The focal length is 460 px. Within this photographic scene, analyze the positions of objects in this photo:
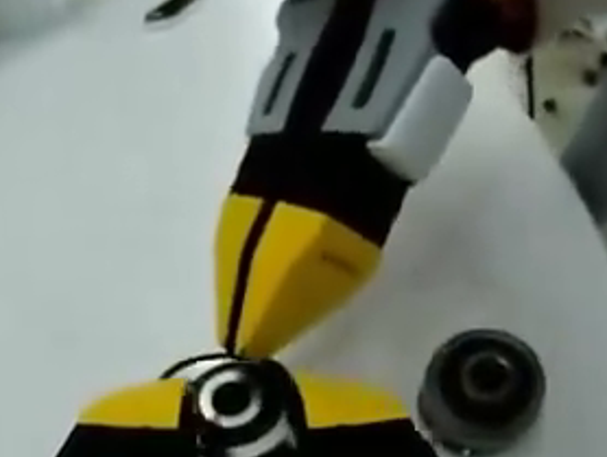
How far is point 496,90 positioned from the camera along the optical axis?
0.304 meters

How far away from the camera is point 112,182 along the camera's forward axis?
0.257 metres

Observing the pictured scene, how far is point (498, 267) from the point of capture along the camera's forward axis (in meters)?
0.192

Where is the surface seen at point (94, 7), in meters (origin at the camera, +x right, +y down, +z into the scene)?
(-0.321, -0.341, 0.611)

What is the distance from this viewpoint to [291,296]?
0.122 m

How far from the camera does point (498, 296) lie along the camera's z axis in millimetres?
180

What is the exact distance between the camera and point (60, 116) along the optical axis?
1.078ft

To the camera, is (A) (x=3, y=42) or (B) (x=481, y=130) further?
(A) (x=3, y=42)

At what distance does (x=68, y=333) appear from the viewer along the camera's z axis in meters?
0.178

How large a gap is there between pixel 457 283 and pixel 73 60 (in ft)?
1.454

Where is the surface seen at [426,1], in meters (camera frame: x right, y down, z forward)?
(0.035, -0.060, 0.112)

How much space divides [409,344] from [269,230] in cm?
7.8

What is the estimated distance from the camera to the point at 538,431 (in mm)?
136

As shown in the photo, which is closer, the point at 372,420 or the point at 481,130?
the point at 372,420

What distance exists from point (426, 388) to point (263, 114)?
10.6 cm

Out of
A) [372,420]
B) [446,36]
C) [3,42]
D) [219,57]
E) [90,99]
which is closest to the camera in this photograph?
[372,420]
